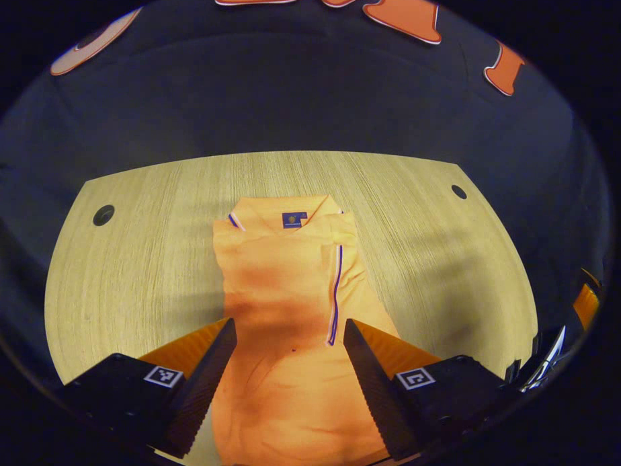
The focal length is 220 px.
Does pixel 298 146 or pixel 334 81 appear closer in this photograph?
pixel 334 81

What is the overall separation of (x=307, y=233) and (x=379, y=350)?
242 millimetres

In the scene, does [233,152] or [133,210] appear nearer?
[133,210]

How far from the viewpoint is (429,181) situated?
509mm

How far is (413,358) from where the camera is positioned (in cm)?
9.0

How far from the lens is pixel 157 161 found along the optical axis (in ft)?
1.219

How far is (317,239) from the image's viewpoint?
0.328 m

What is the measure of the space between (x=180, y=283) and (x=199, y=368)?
230mm

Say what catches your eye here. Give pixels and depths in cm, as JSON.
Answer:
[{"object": "wooden table", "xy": [142, 259], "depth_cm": 27.0}, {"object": "orange shirt", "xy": [290, 306], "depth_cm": 26.8}]

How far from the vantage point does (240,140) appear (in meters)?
0.393

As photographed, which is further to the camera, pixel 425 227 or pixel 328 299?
pixel 425 227

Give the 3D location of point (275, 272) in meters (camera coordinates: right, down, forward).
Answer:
(-0.049, 0.062, 0.292)

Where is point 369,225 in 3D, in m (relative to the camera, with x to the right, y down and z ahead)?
(0.107, -0.015, 0.378)

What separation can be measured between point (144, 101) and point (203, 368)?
449 mm

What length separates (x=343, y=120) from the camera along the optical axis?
0.395 metres

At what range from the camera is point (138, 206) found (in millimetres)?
326

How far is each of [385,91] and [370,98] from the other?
3.7cm

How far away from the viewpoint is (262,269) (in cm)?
29.1
